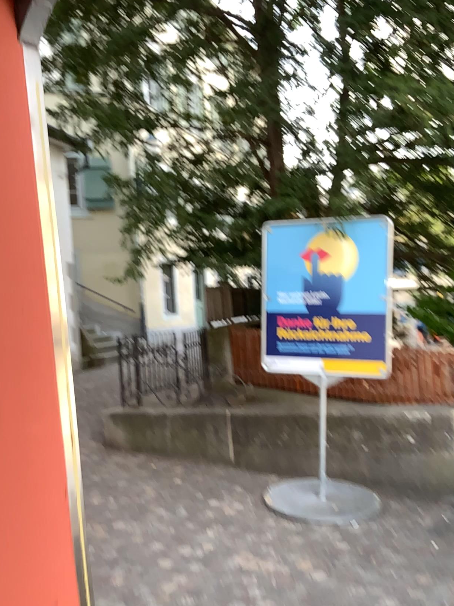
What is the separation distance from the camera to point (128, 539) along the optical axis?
4.13 meters

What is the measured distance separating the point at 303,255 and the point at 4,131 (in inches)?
158

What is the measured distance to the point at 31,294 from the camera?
3.02 ft

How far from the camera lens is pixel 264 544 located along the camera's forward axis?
4.00 meters

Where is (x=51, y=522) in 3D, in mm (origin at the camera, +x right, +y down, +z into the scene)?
(-274, 342, 925)

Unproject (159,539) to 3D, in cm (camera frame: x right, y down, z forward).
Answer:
(-47, 164, 412)

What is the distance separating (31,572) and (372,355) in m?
4.05

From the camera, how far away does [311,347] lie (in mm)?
4804

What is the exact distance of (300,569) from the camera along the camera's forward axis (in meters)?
3.60

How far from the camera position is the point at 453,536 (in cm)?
408

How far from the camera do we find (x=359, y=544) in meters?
3.99

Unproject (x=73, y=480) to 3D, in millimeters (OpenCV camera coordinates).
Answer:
(-248, 287, 959)

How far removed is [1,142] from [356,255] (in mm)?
4018

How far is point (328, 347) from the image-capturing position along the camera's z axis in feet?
15.6

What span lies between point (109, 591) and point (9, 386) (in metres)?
2.94

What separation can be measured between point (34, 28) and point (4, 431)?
24.6 inches

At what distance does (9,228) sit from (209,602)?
9.44 ft

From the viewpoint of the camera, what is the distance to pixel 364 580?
11.2 ft
